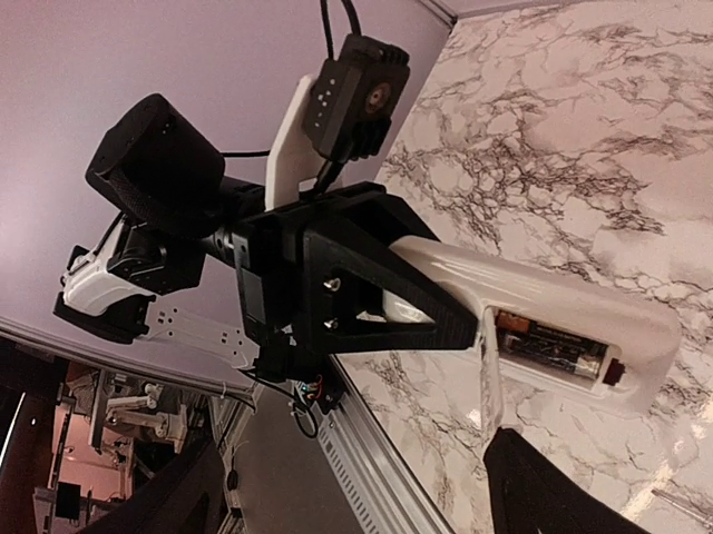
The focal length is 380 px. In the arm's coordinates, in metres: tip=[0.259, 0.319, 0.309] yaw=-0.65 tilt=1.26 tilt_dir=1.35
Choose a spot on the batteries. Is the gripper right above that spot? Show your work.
Batteries: at (552, 346)
Spot straight below the gripper: (630, 438)
Gap right in the image: about 0.030 m, ignoring height (the point only appears left of the landing spot because of the viewpoint)
Gap up in the image: about 0.037 m
Image right, in the arm's axes = (cos(yaw), sin(yaw)) = (cos(-0.65), sin(-0.65)) = (0.796, -0.605)
Image up, in the arm's axes = (-sin(yaw), cos(yaw)) = (0.605, 0.796)
Move = gap right * image right + gap up * image up = 0.030 * (0.796, -0.605) + 0.037 * (0.605, 0.796) = (0.046, 0.011) m
Goal = tip + move = (0.259, 0.319) + (0.046, 0.011) = (0.305, 0.330) m
Distance to move = sqrt(0.046^2 + 0.011^2) = 0.047 m
Lined up (within 0.02 m)? 0.047 >= 0.02, so no
